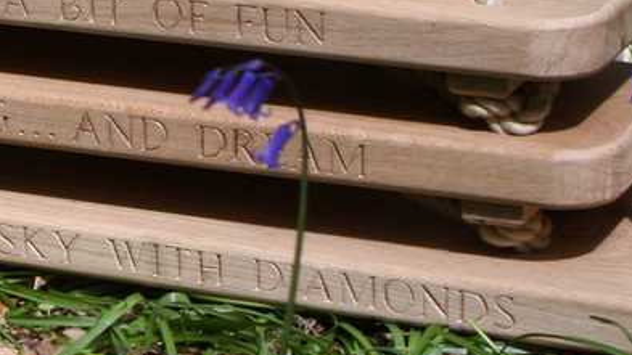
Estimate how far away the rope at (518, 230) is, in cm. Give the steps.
Opposite edges: (476, 234), (552, 228)
Physical size ≈ 11.6 cm
Size in the image = √((552 − 476)² + (234 − 228)²) = 76 px
Focal length ≈ 1700 px
Depth = focal length × physical size ÷ size in the image = 1700 × 11.6 ÷ 76 = 259.5 cm
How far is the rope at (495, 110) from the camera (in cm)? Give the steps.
Opposite edges: (446, 89), (557, 95)
Physical size ≈ 16.5 cm
Size in the image = √((557 − 446)² + (95 − 89)²) = 111 px
Depth = focal length × physical size ÷ size in the image = 1700 × 16.5 ÷ 111 = 252.7 cm
